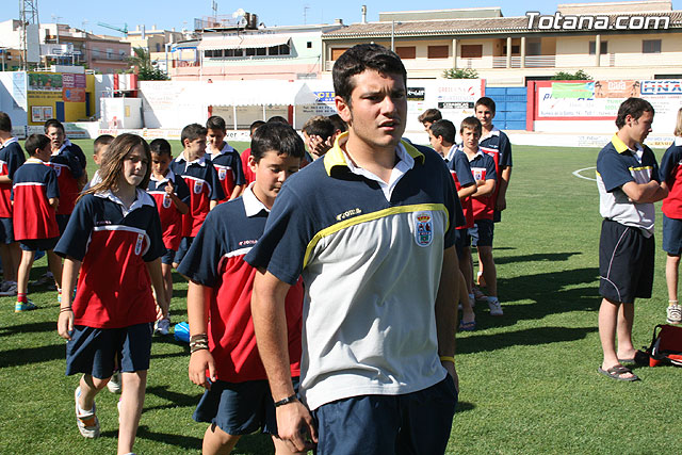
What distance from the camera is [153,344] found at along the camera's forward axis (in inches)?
262

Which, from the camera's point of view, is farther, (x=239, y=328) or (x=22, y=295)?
(x=22, y=295)

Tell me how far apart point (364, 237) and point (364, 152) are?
0.33m

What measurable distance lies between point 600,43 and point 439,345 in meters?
65.5

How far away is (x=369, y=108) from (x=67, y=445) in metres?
3.33

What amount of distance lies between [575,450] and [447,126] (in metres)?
3.85

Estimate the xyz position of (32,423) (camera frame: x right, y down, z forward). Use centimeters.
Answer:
(-215, 137, 482)

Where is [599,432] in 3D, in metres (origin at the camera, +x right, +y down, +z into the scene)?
(1.74, 1.38, 4.66)

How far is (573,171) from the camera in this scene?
23250mm

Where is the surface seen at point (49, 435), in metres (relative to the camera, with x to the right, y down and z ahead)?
(-1.95, 1.39, 4.64)

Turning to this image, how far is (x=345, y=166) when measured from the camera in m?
2.38

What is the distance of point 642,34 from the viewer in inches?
2378

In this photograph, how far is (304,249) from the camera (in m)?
2.37

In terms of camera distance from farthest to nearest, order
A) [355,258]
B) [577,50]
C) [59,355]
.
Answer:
[577,50]
[59,355]
[355,258]

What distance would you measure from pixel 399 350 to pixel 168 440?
274 centimetres

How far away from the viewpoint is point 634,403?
16.9 feet

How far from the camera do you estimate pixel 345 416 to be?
7.76 ft

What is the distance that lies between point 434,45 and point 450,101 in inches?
971

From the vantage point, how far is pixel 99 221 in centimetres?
429

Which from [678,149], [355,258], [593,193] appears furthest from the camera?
[593,193]

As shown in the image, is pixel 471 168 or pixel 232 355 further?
pixel 471 168

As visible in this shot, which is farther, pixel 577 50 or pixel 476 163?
pixel 577 50

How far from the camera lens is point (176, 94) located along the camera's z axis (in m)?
55.7
